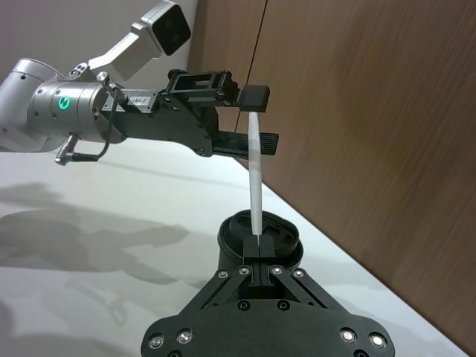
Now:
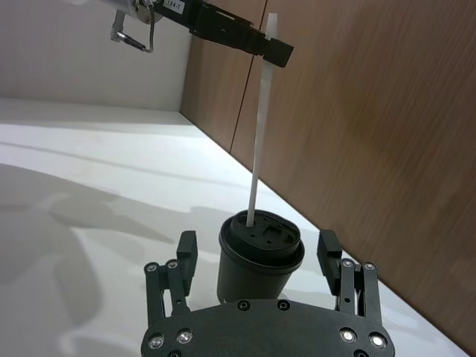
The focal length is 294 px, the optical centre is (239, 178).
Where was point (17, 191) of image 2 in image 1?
[19, 191]
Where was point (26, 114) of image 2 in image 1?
hidden
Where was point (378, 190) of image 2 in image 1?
[377, 190]
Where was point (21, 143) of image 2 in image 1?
hidden
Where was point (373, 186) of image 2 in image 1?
[373, 186]
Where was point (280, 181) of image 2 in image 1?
[281, 181]
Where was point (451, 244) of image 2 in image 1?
[451, 244]
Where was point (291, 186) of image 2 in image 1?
[292, 186]
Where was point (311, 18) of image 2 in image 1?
[311, 19]
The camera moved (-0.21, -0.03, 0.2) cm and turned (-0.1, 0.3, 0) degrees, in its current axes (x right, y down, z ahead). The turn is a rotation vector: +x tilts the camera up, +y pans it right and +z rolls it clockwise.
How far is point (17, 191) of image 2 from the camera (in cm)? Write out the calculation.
Same point in image 1: (19, 191)
Lens distortion: small
Corrected for the turn = (19, 191) rotated by (0.1, -0.3, 0) degrees = (17, 191)
Parallax in x = 17 − 17 = 0 px, too small to triangulate
Depth by eye ≈ 43.2 cm
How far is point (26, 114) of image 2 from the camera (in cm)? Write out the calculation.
Same point in image 1: hidden, so can't triangulate
Depth by eye ≈ 70.3 cm
